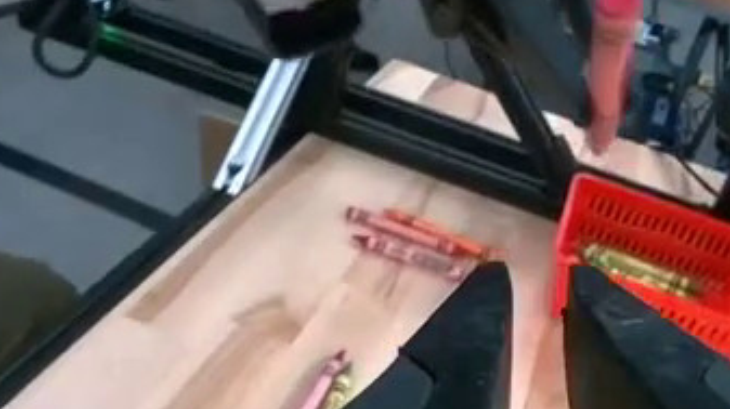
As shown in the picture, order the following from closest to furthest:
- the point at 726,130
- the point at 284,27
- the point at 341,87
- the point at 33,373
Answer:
the point at 284,27 < the point at 33,373 < the point at 726,130 < the point at 341,87

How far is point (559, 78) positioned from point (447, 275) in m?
0.313

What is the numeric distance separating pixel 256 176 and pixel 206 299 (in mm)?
129

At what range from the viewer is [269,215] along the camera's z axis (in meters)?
0.507

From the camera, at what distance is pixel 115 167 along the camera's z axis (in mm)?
1977

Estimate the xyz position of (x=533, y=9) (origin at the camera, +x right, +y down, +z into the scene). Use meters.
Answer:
(0.046, -0.053, 0.184)

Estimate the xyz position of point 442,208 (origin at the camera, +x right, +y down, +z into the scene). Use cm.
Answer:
(6.2, 0.3, 54.6)

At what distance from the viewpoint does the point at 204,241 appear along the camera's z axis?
47.5 centimetres

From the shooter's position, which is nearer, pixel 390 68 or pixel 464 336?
pixel 464 336

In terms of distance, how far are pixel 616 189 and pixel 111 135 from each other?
183.1 cm

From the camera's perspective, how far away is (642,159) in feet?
2.169

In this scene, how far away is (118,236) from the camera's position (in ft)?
5.795

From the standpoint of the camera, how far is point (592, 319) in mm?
84

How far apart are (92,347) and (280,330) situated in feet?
0.316

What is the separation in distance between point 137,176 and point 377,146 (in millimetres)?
1495

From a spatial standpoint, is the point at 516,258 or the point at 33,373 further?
the point at 516,258

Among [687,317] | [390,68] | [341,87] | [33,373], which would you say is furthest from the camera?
[390,68]

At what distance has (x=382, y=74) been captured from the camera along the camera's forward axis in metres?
0.704

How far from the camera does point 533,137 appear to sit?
0.525 m

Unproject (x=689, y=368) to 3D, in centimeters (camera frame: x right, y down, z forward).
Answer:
(3.3, 1.7, 6.8)

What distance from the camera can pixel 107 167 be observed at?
1.971 m

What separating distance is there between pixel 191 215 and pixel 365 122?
0.180 metres

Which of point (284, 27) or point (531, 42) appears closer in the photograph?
point (531, 42)
